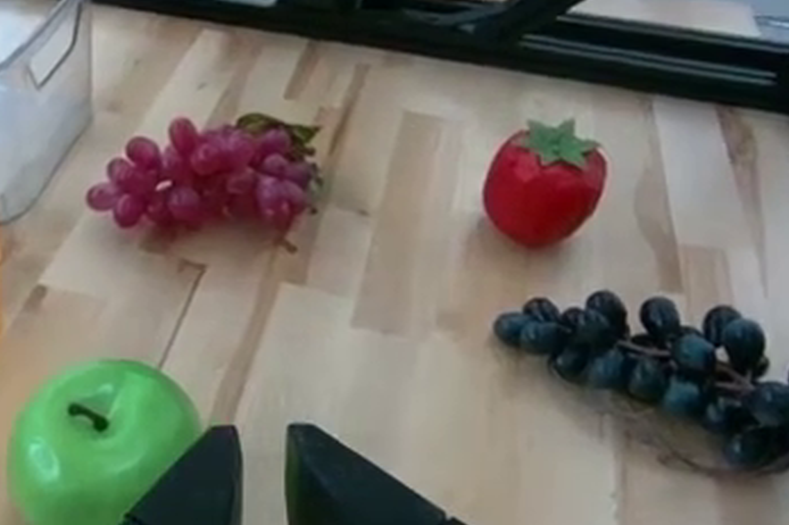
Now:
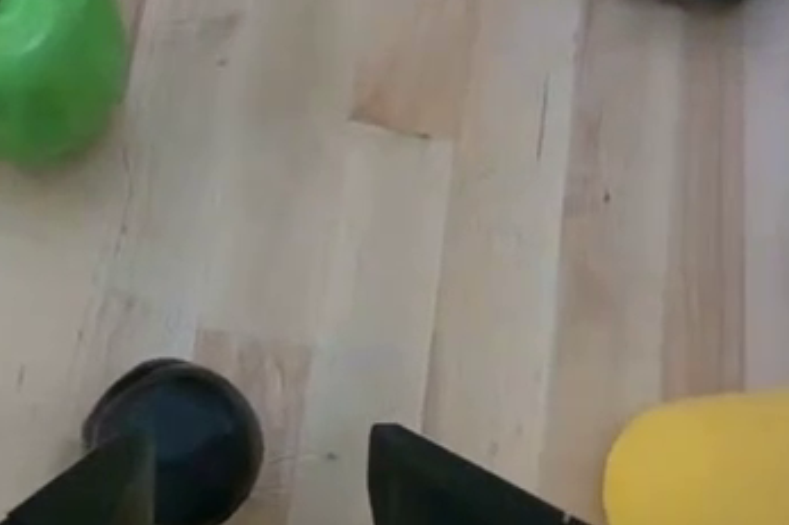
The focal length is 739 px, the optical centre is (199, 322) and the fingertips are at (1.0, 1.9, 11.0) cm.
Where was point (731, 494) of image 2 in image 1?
out of view
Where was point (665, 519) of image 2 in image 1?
out of view
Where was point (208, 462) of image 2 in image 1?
out of view
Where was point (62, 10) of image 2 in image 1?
[155, 440]
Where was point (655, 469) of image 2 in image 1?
out of view
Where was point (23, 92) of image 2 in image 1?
[112, 502]
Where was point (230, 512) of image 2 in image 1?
out of view
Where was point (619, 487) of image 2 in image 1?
out of view
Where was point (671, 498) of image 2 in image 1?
out of view
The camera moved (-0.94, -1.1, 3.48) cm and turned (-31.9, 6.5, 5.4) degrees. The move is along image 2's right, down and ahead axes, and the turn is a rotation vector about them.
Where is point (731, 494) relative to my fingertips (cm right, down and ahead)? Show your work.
Match in image 1: out of view, so can't triangulate
Depth by eye ≈ 20.6 cm
Right of the camera ≈ 15.0 cm
Down from the camera ≈ 4.9 cm
Offset = (right, down, depth) - fingertips = (15.0, 4.9, 20.6) - (1.0, 1.9, 11.0) = (14.0, 3.0, 9.6) cm
Would the fingertips close on that exact spot? no
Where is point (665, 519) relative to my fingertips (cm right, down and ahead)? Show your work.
Match in image 1: out of view, so can't triangulate
Depth by eye ≈ 23.2 cm
Right of the camera ≈ 14.8 cm
Down from the camera ≈ 6.3 cm
Offset = (right, down, depth) - fingertips = (14.8, 6.3, 23.2) - (1.0, 1.9, 11.0) = (13.8, 4.4, 12.2) cm
Would the fingertips close on that exact spot? no
